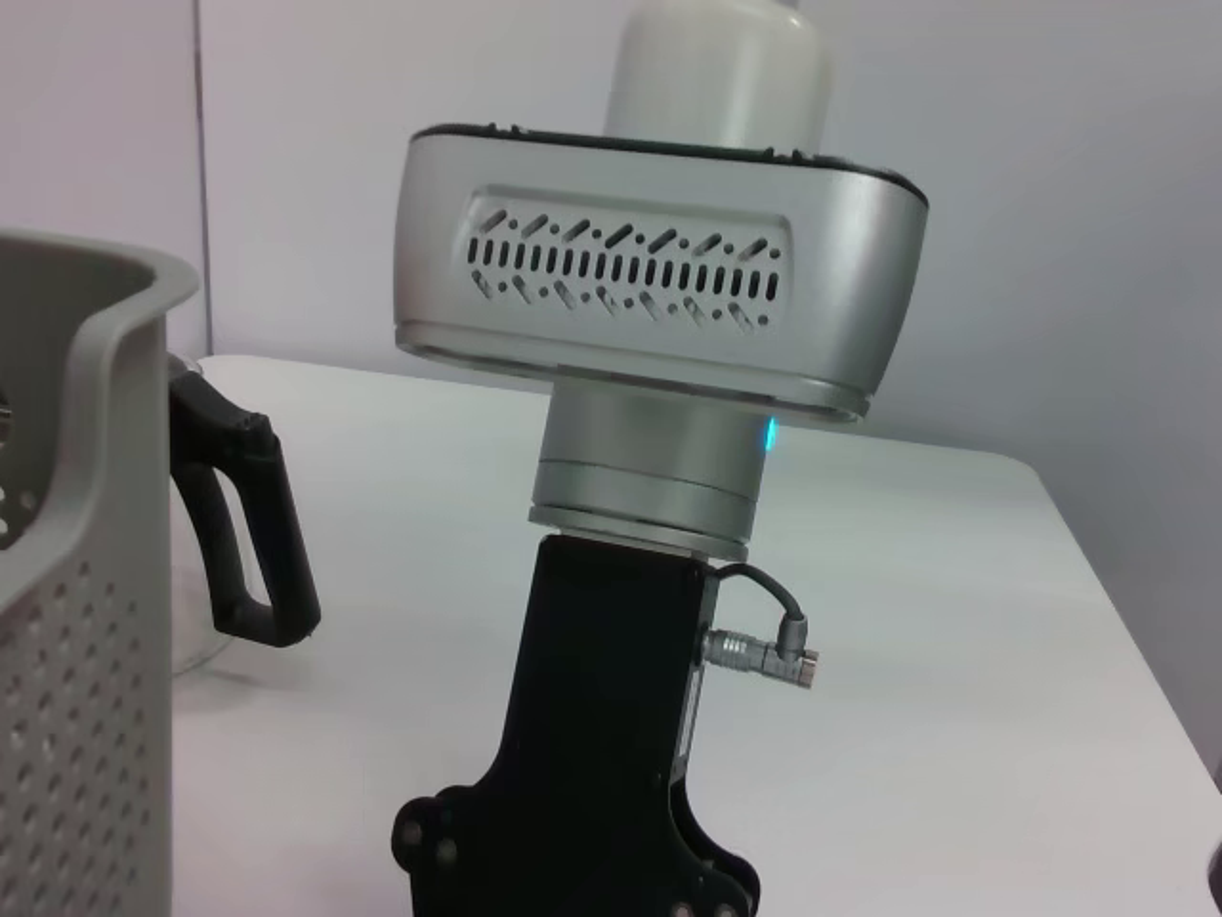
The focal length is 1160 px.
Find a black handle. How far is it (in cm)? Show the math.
Position in the image: (231, 440)
Edges: (207, 383), (271, 645)
Size in pixels = sqrt((271 - 207)**2 + (645 - 383)**2) = 270 px
Real size ~ 10.4 cm
Depth = focal length * real size / size in pixels = 1160 * 10.4 / 270 = 44.7 cm
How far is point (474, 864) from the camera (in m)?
0.266
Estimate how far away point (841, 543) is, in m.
0.645
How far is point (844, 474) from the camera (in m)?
0.741
